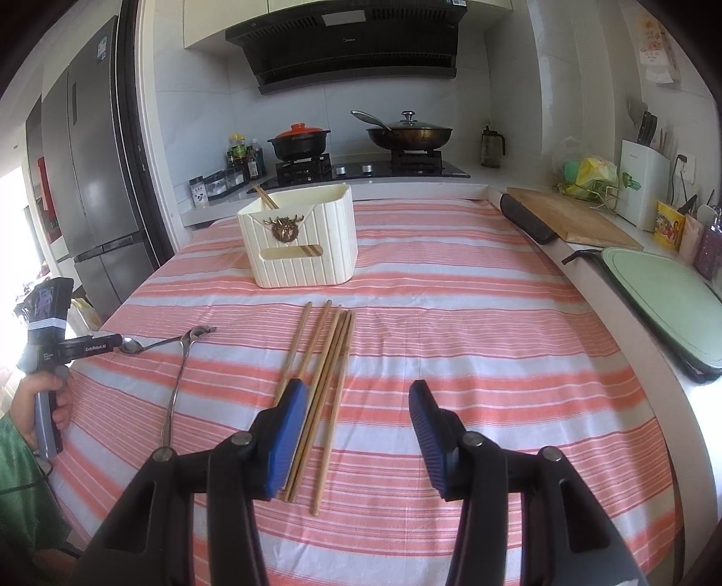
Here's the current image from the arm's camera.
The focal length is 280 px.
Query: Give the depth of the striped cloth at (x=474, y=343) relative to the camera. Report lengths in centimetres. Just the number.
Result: 28.7
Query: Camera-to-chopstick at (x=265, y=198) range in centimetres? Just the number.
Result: 44.0
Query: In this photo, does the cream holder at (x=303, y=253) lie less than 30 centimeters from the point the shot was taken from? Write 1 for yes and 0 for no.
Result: 0
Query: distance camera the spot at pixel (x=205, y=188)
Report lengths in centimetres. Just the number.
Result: 85.9
